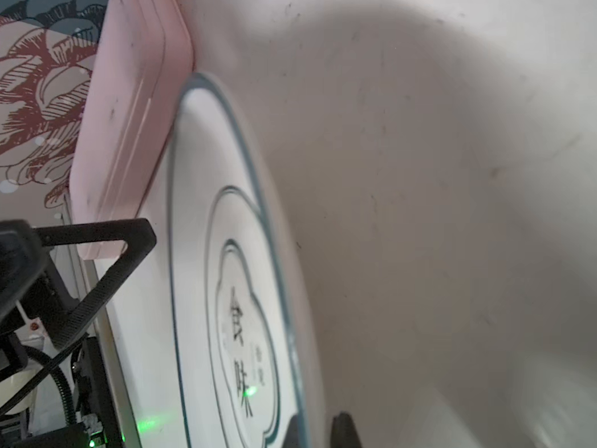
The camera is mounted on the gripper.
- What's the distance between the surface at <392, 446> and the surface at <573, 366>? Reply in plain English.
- The vector from the surface at <392, 446> to the surface at <573, 366> has a length of 6.0 cm.
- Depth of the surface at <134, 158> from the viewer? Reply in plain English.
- Looking through the camera, the surface at <134, 158> is about 25.3 cm away.
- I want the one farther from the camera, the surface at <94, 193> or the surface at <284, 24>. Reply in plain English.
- Ranking the surface at <94, 193> and the surface at <284, 24> by depth, the farther comes out as the surface at <94, 193>.
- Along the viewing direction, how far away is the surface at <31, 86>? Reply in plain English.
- The z-distance from the camera to the surface at <31, 86> is 43.7 cm.
